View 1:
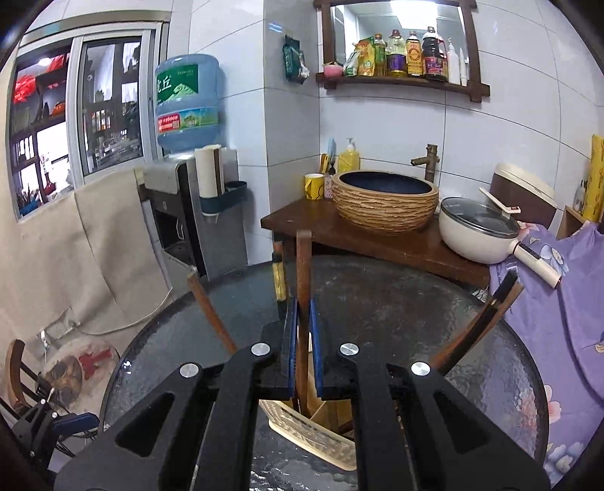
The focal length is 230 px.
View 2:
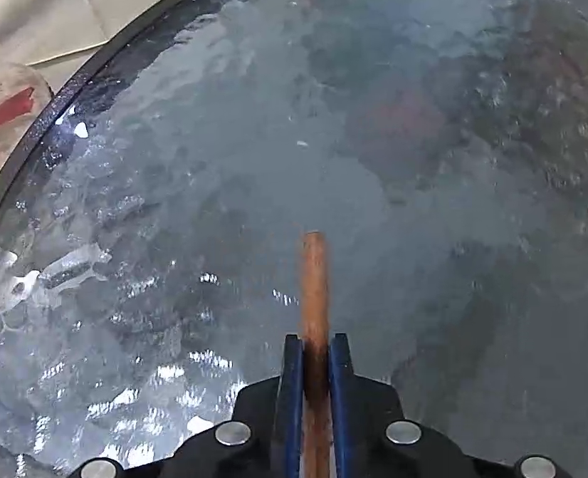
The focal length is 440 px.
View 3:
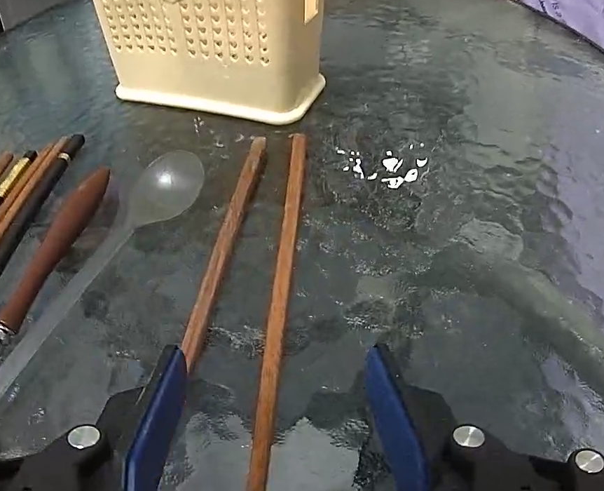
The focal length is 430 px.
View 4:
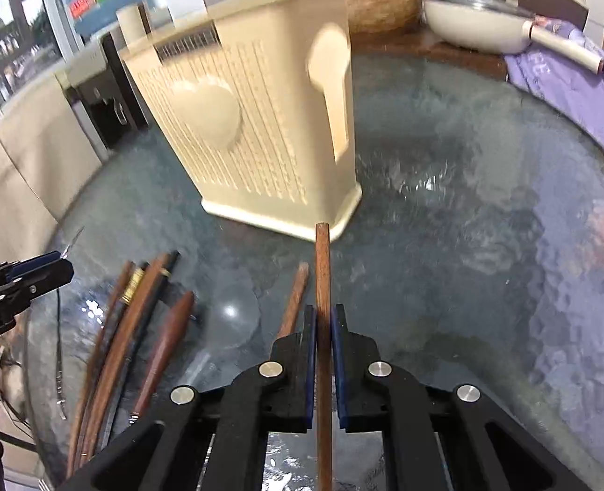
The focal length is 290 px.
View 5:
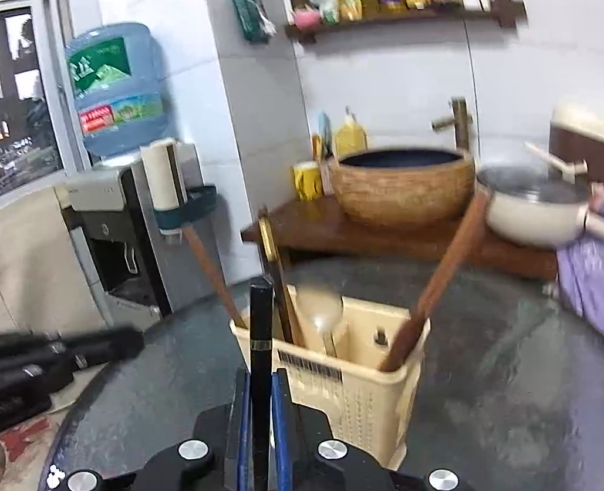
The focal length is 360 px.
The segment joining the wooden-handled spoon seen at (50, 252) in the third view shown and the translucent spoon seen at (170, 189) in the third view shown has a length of 6.0 cm.
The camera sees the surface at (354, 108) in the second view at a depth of 17.1 cm.
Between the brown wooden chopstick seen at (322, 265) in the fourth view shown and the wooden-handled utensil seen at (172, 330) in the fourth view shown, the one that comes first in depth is the brown wooden chopstick.
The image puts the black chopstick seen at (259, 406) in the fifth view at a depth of 10.9 cm.
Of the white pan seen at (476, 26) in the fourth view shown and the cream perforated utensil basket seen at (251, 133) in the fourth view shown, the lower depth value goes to the cream perforated utensil basket.
